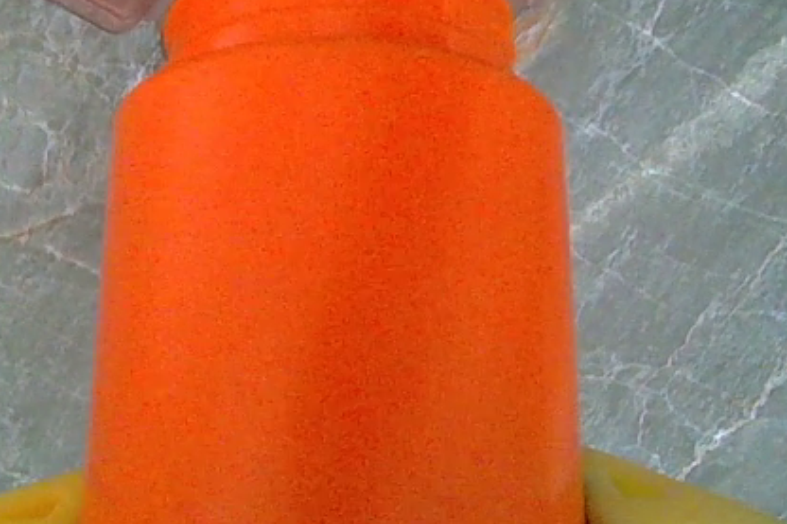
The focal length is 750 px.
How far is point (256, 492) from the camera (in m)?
0.061
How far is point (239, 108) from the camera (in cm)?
6.7
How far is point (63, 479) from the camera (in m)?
0.081
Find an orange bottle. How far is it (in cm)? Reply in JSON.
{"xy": [337, 481], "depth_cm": 6.0}
